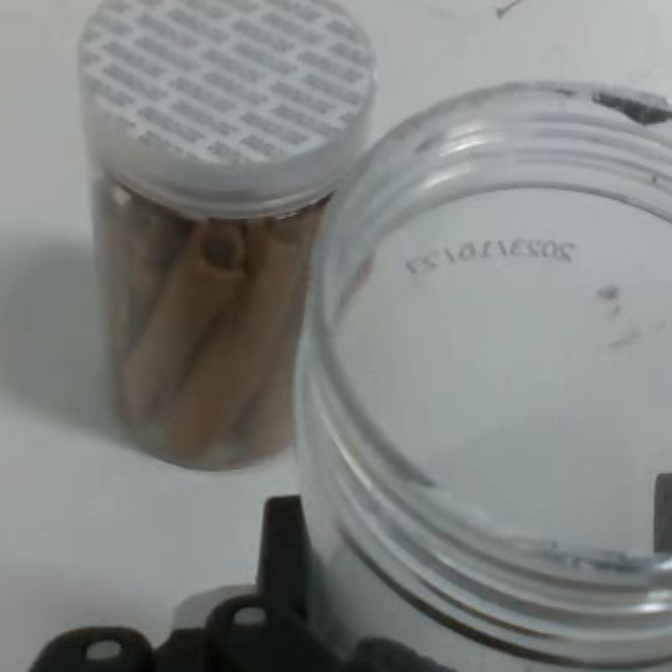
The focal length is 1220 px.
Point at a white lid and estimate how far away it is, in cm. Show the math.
Position in the image: (225, 77)
Opposite edges: (84, 91), (373, 91)
Size in pixels = 373 − 84 = 289 px
Actual size ≈ 6.0 cm
Distance from the camera = focal length × actual size ÷ size in pixels = 1220 × 6.0 ÷ 289 = 25.3 cm
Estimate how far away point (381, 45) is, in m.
0.449
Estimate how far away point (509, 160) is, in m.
0.175
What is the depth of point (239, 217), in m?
0.257
